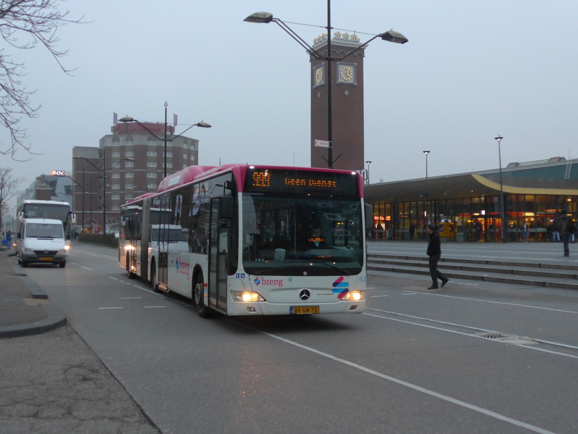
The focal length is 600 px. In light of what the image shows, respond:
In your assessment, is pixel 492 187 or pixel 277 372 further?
pixel 492 187

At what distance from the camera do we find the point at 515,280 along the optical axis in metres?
18.9

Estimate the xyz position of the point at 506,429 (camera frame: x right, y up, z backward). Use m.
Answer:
(1.85, -1.81, -5.13)

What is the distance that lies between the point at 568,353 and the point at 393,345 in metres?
2.45

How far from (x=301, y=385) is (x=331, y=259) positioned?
395cm

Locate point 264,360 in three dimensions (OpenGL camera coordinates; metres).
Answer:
(-0.33, -1.90, -7.98)

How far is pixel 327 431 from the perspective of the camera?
16.6 ft

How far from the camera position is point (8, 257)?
128 feet

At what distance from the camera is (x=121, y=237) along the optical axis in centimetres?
2414

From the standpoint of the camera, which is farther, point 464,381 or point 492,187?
point 492,187

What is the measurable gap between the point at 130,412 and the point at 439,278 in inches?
574

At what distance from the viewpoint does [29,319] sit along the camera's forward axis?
10.4m

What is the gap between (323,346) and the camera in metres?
9.09

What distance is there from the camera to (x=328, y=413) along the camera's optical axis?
557cm

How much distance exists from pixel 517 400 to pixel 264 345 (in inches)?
162

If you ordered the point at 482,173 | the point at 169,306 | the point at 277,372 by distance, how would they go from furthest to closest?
the point at 482,173 → the point at 169,306 → the point at 277,372

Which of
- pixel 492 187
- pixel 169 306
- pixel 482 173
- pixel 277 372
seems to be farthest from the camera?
pixel 482 173

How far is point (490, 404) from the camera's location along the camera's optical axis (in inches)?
233

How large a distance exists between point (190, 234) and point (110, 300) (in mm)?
3559

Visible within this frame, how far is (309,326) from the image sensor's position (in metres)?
11.2

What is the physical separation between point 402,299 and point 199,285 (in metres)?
6.13

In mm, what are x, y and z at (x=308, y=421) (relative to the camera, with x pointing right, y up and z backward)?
(173, -1808, -5340)

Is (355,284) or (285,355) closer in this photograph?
(285,355)
